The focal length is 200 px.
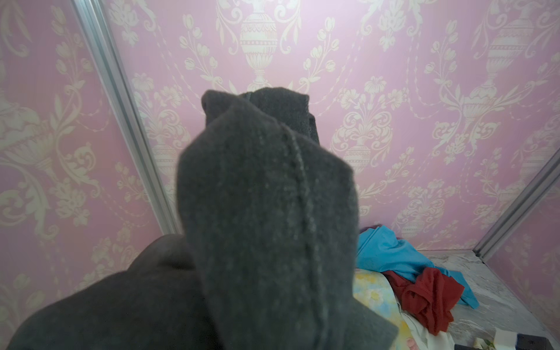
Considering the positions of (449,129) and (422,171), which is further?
(422,171)

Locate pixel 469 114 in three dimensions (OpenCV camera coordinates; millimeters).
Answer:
(499, -150, 522)

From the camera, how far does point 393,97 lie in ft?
1.617

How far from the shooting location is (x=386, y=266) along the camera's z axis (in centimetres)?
64.8

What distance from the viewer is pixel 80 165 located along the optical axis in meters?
0.374

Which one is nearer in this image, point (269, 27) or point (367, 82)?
point (269, 27)

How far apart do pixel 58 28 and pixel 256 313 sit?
53.6 cm

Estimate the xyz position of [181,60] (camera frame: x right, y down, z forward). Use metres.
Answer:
(-0.222, -0.242, 0.436)

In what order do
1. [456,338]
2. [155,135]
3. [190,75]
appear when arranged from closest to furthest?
1. [190,75]
2. [155,135]
3. [456,338]

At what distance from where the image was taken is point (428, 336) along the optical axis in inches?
21.86

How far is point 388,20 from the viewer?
40.9 cm

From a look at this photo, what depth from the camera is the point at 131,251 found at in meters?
0.511

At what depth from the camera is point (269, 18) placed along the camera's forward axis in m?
0.401

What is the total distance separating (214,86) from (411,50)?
1.500 ft

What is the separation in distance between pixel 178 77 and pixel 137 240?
0.417 meters

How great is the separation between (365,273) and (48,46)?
0.887 meters

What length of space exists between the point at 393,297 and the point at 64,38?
934 millimetres

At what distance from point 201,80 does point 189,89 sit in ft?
0.121

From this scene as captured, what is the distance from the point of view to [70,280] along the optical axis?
1.174 feet

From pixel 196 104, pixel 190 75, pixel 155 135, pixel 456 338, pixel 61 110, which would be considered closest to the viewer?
pixel 61 110

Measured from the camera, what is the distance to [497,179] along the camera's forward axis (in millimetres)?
643

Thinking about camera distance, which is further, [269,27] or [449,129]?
[449,129]

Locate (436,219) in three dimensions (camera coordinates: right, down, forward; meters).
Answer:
(0.572, 0.150, 0.729)
